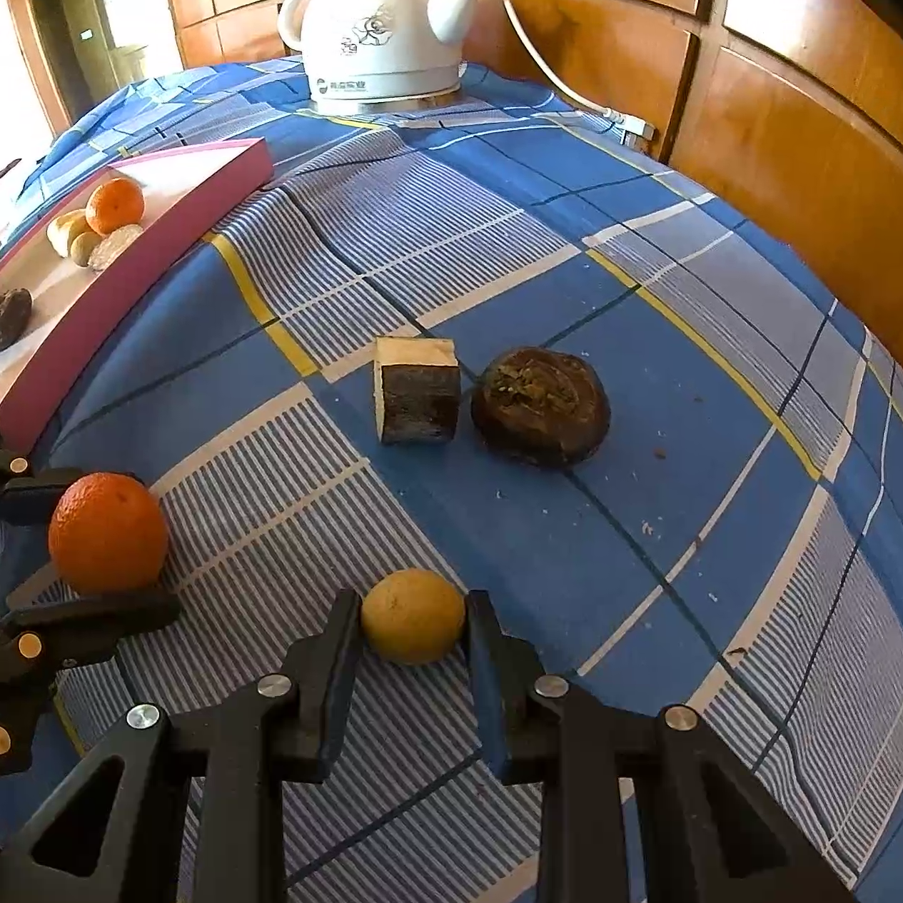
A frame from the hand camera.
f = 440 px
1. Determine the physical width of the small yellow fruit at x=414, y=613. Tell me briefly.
I'd estimate 1.0 inches.
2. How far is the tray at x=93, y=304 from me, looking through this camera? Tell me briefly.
I'd estimate 5.9 inches.
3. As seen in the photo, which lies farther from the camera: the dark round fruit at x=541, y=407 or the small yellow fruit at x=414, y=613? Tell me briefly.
Probably the dark round fruit.
